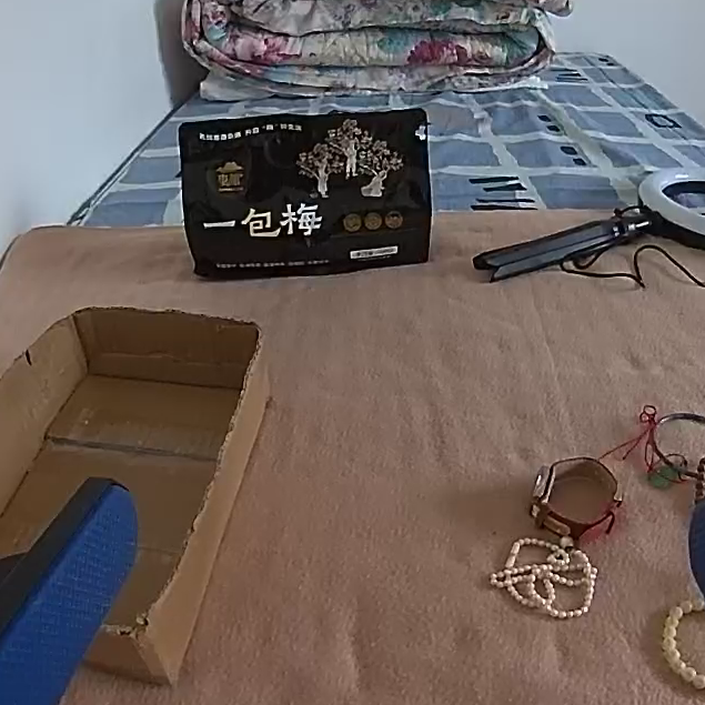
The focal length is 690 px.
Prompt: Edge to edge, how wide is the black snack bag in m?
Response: 0.15m.

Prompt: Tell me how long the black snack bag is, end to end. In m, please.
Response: 0.24m.

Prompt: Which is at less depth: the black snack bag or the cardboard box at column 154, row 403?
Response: The cardboard box.

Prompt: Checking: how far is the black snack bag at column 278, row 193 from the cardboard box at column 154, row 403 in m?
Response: 0.24m.

